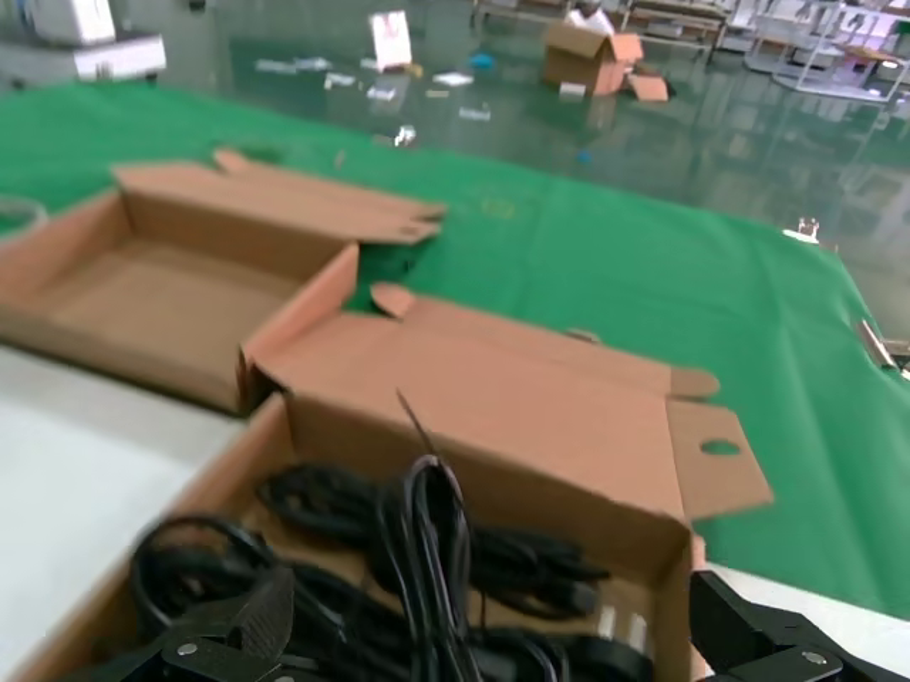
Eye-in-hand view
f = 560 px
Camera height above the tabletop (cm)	29.1
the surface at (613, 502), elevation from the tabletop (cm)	5.4
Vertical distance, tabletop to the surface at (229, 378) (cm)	3.4
